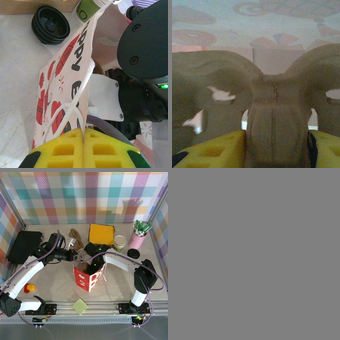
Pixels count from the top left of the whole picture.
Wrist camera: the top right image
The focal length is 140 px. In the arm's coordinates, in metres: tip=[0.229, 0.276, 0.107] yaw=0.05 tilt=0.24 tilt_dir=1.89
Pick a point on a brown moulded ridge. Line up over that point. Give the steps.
Brown moulded ridge: pixel (276, 98)
Spot straight below the gripper: (276, 136)
Offset right in the image ≈ 0.001 m
Offset up in the image ≈ 0.031 m
Image right, in the arm's axes = (cos(yaw), sin(yaw)) = (cos(0.05), sin(0.05)) = (0.999, 0.050)
Image up, in the arm's axes = (-sin(yaw), cos(yaw)) = (-0.050, 0.999)
Move = offset right * image right + offset up * image up = 0.001 * (0.999, 0.050) + 0.031 * (-0.050, 0.999) = (-0.001, 0.031) m
Target = tip + move = (0.229, 0.276) + (-0.001, 0.031) = (0.228, 0.307) m
Length of the move = sqrt((-0.001)^2 + 0.031^2) = 0.031 m
Lined up already (within 0.02 m)? 0.031 >= 0.02, so no
